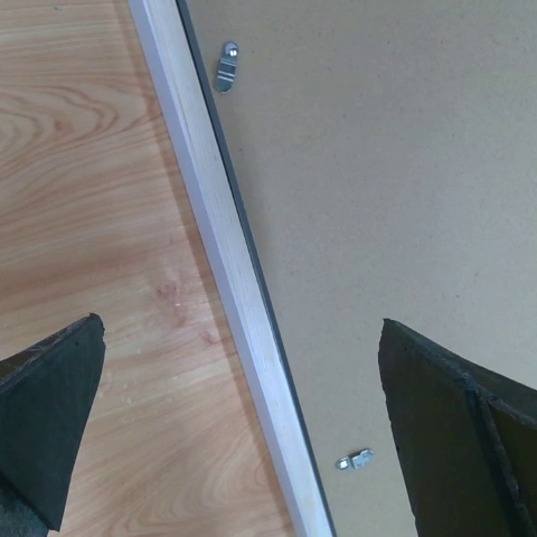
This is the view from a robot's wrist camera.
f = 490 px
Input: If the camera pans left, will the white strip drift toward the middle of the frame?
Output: yes
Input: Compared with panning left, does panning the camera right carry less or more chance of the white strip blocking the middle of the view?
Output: less
